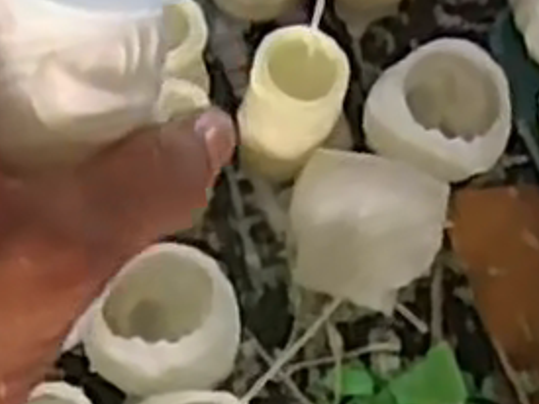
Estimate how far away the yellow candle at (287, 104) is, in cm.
78.4
